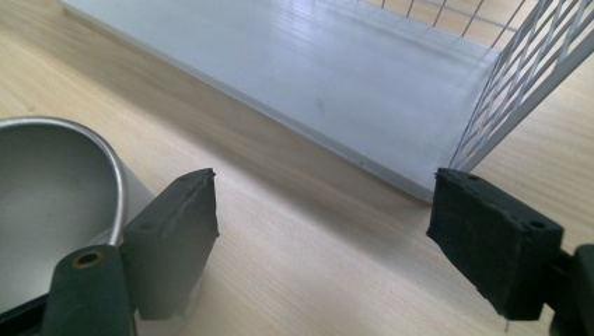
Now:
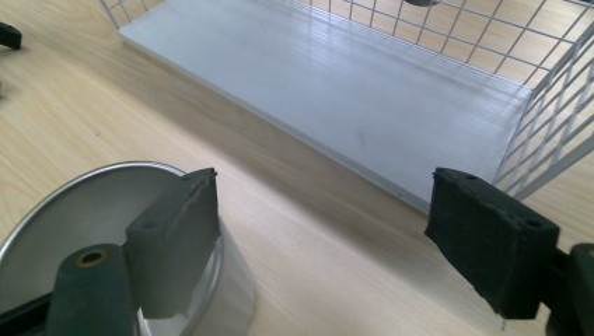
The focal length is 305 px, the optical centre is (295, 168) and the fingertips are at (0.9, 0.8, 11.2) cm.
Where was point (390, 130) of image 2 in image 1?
[352, 97]
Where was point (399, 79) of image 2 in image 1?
[363, 43]
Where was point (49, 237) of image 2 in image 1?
out of view
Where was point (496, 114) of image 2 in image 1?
[463, 77]
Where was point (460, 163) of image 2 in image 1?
[426, 128]
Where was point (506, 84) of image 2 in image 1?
[473, 47]
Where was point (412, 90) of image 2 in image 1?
[376, 54]
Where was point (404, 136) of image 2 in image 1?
[367, 102]
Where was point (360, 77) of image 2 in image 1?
[323, 43]
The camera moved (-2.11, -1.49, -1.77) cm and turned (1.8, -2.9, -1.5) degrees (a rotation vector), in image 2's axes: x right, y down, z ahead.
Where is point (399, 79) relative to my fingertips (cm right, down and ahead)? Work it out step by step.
Match in image 1: (363, 43)
Lens distortion: small
Corrected for the turn = (363, 43) rotated by (-1.8, 2.9, 1.5) degrees = (382, 55)
Disparity in y = 55 - 79 = -24 px
Pixels from centre = 55 - 168 = -113 px
Depth = (focal length × move down - pixels from centre × move ahead) / disparity = (305 × (-1.49) - (-113) × (-1.77)) / (-24) = (-454.45 - 200.01) / (-24) = -654.46 / (-24) = 27.3 cm
Right of the camera ≈ 9.3 cm
Down from the camera ≈ -8.1 cm
From the fingertips = (right, down, depth) - fingertips = (9.3, -8.1, 27.3) - (0.9, 0.8, 11.2) = (8.4, -8.9, 16.1) cm
If I closed now, would that point be between the fingertips? no
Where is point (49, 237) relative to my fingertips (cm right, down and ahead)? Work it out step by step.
Match in image 1: out of view, so can't triangulate
Estimated depth ≈ 13.1 cm
Right of the camera = (x - centre x) × depth / focal length = (49 - 295) × 13.1 / 305 = -10.6 cm
Down from the camera = (y - centre y) × depth / focal length = (237 - 168) × 13.1 / 305 = 3.0 cm
From the fingertips = (right, down, depth) - fingertips = (-10.6, 3.0, 13.1) - (0.9, 0.8, 11.2) = (-11.5, 2.2, 1.9) cm
If I closed now, would that point be between the fingertips? no
